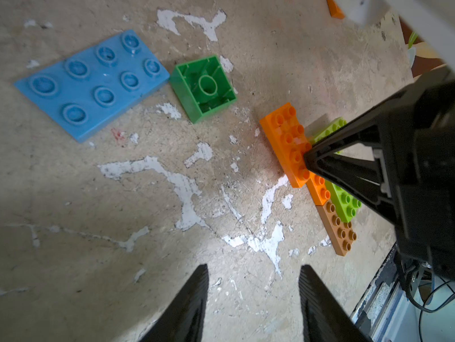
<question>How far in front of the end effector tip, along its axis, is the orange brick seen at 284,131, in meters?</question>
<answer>For the fingertips to be even with the orange brick seen at 284,131, the arm must advance 0.095 m.</answer>
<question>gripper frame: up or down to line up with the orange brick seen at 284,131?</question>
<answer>For pointing at the orange brick seen at 284,131, the required vertical shift in the gripper's own frame is up.</answer>
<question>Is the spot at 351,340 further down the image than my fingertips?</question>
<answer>Yes.</answer>
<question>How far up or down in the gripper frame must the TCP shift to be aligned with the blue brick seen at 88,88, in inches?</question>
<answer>The TCP, moving up or down in the gripper's frame to center on the blue brick seen at 88,88, needs to go 3.1 in up.</answer>
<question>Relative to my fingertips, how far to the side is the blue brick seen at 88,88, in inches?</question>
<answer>With respect to the gripper tips, the lateral displacement of the blue brick seen at 88,88 is 3.5 in left.</answer>
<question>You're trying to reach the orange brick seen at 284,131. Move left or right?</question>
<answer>Aligning the TCP with the orange brick seen at 284,131 requires a shift to the right.</answer>
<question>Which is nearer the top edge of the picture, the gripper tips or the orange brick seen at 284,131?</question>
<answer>The orange brick seen at 284,131 is closer to the top edge than the gripper tips.</answer>
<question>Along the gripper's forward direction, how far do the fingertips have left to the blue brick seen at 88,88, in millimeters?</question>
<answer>In the gripper's forward direction, the gap from the tips to the blue brick seen at 88,88 measures 46 mm.</answer>
